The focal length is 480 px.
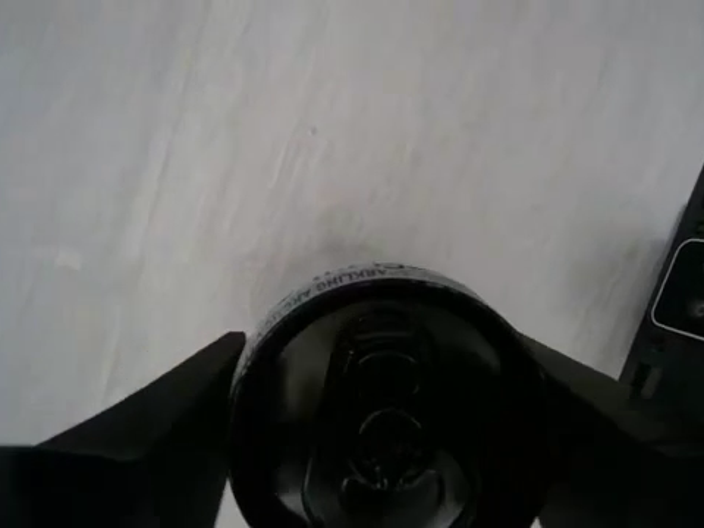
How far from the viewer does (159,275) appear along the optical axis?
0.22 m

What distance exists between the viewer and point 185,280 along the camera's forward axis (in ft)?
0.74

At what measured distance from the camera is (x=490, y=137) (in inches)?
9.06

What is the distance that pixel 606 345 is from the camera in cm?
24.3

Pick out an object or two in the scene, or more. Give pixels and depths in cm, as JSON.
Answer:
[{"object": "upright can", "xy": [379, 396], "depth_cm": 8.1}]

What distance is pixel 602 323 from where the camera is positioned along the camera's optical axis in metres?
0.24

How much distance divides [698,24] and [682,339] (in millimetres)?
147

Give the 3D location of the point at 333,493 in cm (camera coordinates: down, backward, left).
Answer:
(3.9, -8.1, 0.3)

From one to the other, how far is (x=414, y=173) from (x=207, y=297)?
0.380ft

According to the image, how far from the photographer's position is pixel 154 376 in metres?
0.23

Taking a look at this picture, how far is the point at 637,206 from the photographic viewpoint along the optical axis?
23.8 centimetres

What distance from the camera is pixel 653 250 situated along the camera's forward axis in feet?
0.79

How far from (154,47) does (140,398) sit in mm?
199

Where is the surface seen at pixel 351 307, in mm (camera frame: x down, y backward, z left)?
(7, -82, 0)

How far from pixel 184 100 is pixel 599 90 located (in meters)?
0.20

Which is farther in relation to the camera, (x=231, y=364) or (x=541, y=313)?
(x=541, y=313)

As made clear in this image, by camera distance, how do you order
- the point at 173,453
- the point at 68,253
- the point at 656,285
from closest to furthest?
the point at 173,453
the point at 68,253
the point at 656,285

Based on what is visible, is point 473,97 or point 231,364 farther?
point 473,97
